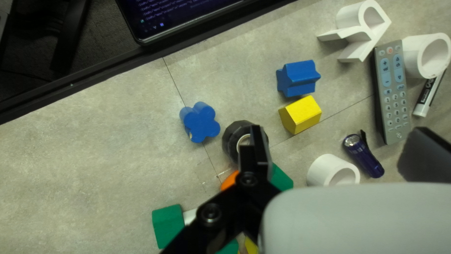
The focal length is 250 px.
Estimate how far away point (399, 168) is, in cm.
14.9
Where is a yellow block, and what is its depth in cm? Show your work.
Location: (301, 114)
Edge pixels: (282, 124), (319, 106)
Apparent span = sqrt((319 - 282)**2 + (124 - 106)**2) = 41 px
Real span ~ 5.2 cm
Distance = focal length * real span / apparent span = 250 * 5.2 / 41 = 31.7 cm
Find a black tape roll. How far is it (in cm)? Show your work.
Location: (238, 129)
Edge pixels: (227, 154), (242, 120)
Apparent span = sqrt((242 - 227)**2 + (154 - 120)**2) = 37 px
Real span ~ 4.8 cm
Distance = focal length * real span / apparent span = 250 * 4.8 / 37 = 32.4 cm
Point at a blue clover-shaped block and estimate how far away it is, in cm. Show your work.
Location: (202, 127)
Edge pixels: (184, 127), (215, 115)
Apparent span = sqrt((215 - 184)**2 + (127 - 115)**2) = 33 px
Real span ~ 3.6 cm
Distance = focal length * real span / apparent span = 250 * 3.6 / 33 = 27.3 cm
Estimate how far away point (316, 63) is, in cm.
35.2
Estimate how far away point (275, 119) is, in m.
0.353
